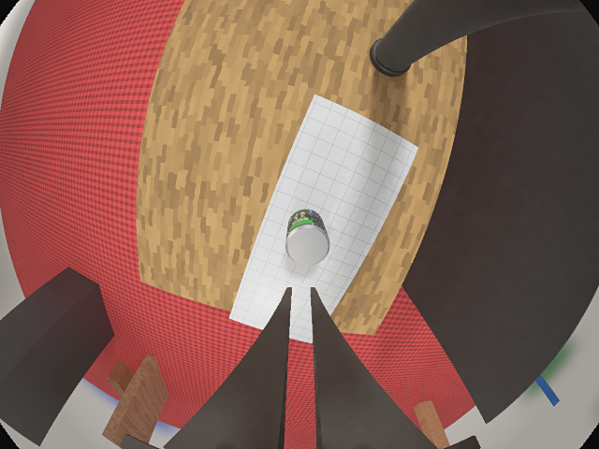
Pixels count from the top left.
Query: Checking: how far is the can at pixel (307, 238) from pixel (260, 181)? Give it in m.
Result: about 0.162 meters
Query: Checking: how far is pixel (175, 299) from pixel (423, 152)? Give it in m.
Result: about 1.641 meters
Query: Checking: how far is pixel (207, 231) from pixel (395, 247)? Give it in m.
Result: about 0.432 meters
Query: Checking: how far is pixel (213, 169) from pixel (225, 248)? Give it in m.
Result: about 0.176 meters
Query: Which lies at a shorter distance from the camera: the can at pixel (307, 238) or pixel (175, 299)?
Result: the can at pixel (307, 238)
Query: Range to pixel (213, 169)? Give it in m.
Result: about 0.428 meters
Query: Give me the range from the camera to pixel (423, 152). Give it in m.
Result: about 0.417 meters
